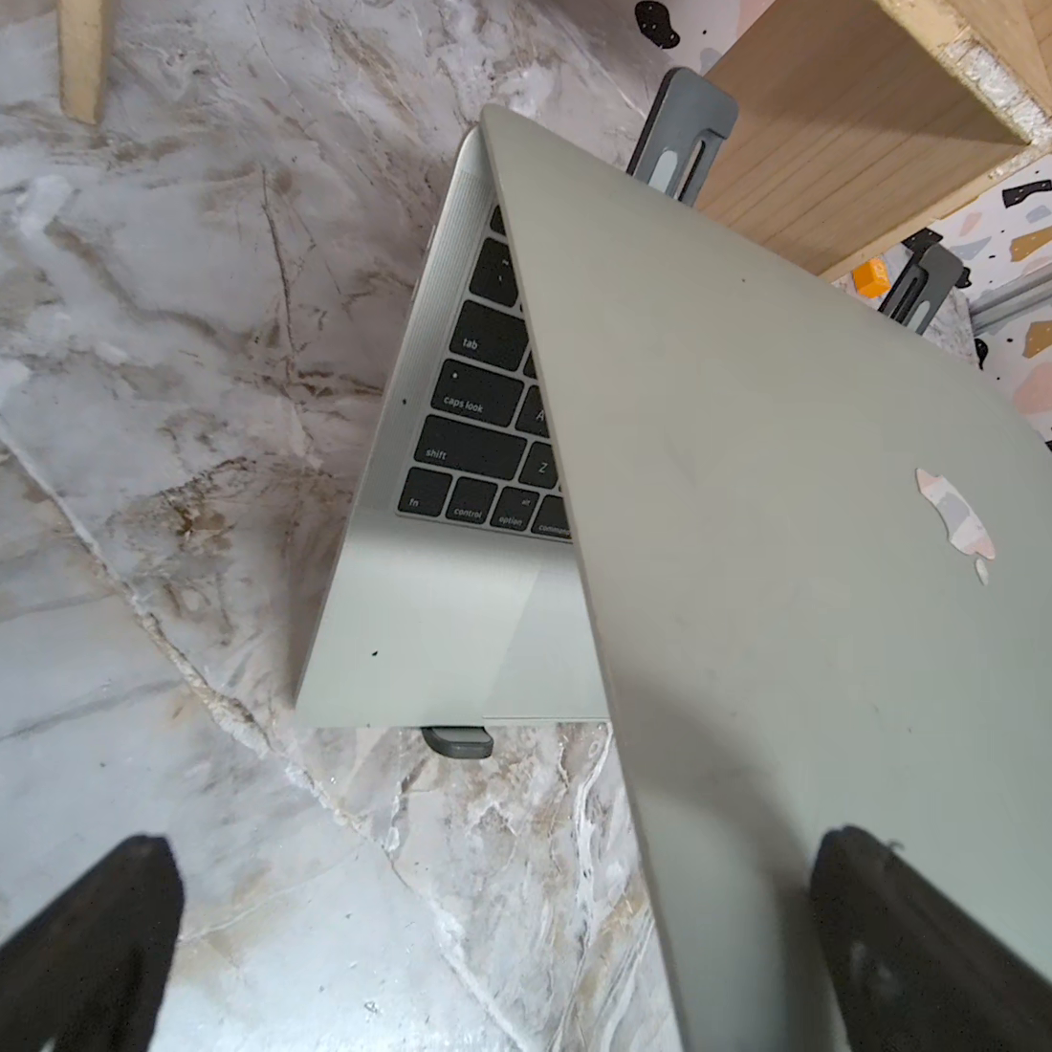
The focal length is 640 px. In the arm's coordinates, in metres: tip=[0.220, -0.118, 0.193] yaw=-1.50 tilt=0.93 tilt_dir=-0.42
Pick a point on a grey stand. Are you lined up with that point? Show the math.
Grey stand: pixel (681, 138)
Spot straight below the gripper: (236, 785)
Gap right in the image ≈ 0.082 m
Gap up in the image ≈ 0.190 m
Image right, in the arm's axes = (cos(yaw), sin(yaw)) = (cos(-1.50), sin(-1.50)) = (0.071, -0.997)
Image up, in the arm's axes = (-sin(yaw), cos(yaw)) = (0.997, 0.071)
Move = gap right · image right + gap up · image up = 0.082 · (0.071, -0.997) + 0.190 · (0.997, 0.071) = (0.195, -0.068) m
New position = tip + move = (0.220, -0.118) + (0.195, -0.068) = (0.415, -0.186) m
Length of the move = √(0.195² + (-0.068)²) = 0.207 m
Lined up (within 0.02 m)? 0.207 ≥ 0.02, so no
